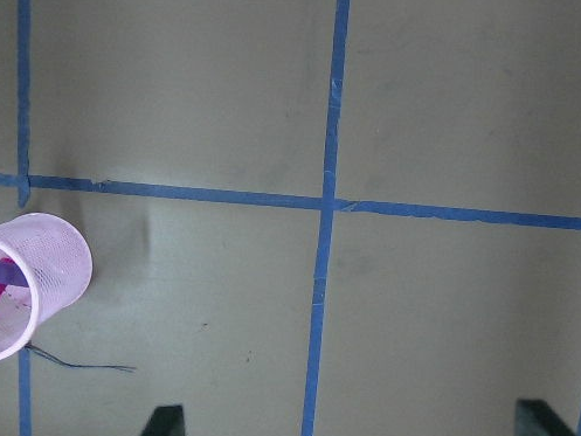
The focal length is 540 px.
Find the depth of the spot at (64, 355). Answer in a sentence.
Seen from the camera, the spot at (64, 355) lies at a depth of 0.469 metres.
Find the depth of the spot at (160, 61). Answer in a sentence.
Seen from the camera, the spot at (160, 61) lies at a depth of 0.424 metres.
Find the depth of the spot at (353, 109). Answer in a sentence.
Seen from the camera, the spot at (353, 109) lies at a depth of 0.424 metres.
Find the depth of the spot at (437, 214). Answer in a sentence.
Seen from the camera, the spot at (437, 214) lies at a depth of 0.435 metres.
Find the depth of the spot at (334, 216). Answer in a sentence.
Seen from the camera, the spot at (334, 216) lies at a depth of 0.439 metres.
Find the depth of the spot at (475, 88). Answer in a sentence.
Seen from the camera, the spot at (475, 88) lies at a depth of 0.417 metres.
